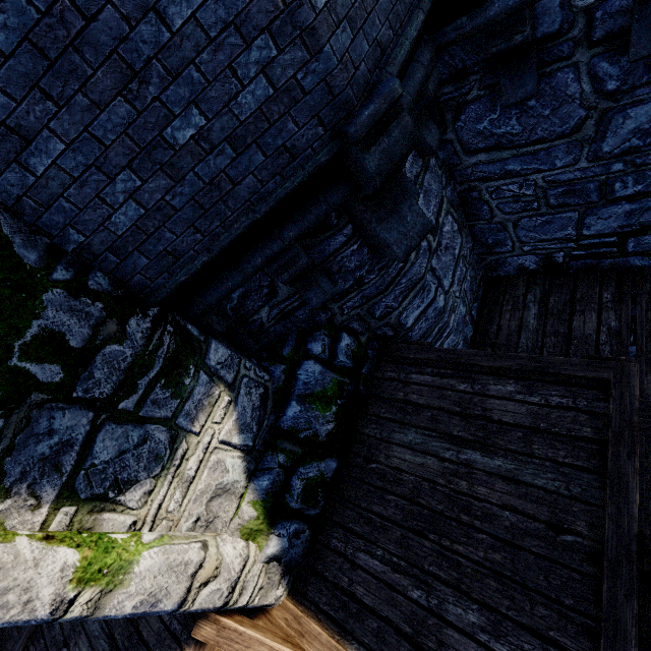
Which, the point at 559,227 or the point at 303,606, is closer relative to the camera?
the point at 303,606

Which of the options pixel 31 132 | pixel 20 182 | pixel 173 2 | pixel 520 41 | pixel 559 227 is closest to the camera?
pixel 173 2

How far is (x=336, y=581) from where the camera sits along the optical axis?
3.01m

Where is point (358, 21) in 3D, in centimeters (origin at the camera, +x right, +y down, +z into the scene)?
(21, -194, 208)

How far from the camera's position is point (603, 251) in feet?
15.8

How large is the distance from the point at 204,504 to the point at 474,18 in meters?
4.83

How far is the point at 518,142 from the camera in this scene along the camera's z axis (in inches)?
156

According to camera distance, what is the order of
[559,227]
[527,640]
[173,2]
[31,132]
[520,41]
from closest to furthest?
[173,2] → [31,132] → [527,640] → [520,41] → [559,227]

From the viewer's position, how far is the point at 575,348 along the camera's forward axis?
4.77 m

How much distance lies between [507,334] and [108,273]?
556 centimetres

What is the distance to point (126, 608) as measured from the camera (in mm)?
2139

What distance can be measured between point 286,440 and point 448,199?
12.8ft

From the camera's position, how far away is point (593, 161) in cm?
385

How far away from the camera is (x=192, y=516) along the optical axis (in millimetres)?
2727

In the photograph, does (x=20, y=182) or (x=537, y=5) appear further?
(x=537, y=5)

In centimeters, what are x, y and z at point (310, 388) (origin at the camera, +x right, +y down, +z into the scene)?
(-16, 67, 347)

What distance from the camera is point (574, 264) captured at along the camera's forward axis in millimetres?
5230

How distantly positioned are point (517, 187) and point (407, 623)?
5.05m

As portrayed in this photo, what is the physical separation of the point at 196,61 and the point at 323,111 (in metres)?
0.75

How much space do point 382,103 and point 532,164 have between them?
3.13 metres

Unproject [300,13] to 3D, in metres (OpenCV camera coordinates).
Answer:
(-0.13, -1.67, 1.74)

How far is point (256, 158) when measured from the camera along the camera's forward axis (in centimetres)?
212

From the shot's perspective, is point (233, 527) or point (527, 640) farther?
point (233, 527)
